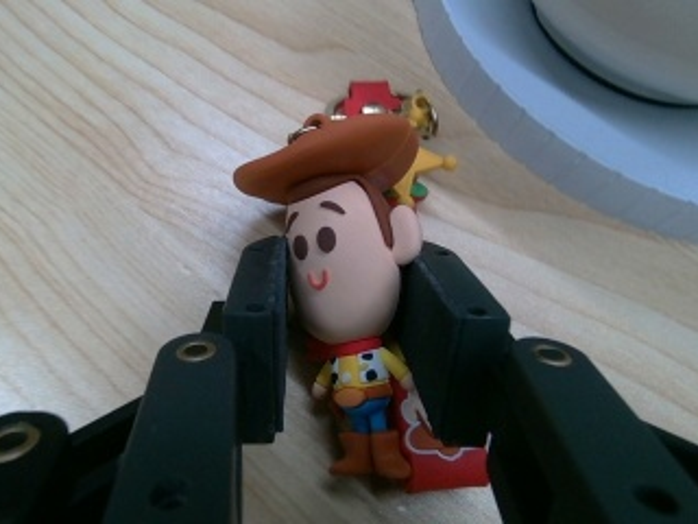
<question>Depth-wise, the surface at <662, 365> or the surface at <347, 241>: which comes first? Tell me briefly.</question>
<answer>The surface at <347, 241>, it seems.</answer>
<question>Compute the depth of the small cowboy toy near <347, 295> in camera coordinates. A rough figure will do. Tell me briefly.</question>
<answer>The small cowboy toy near <347, 295> sits about 9 cm away.</answer>
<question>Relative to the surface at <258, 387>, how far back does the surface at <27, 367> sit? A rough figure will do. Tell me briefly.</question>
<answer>Around 2 cm deeper.</answer>
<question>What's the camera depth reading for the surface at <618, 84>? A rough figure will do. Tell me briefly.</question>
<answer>It's 14 cm away.</answer>
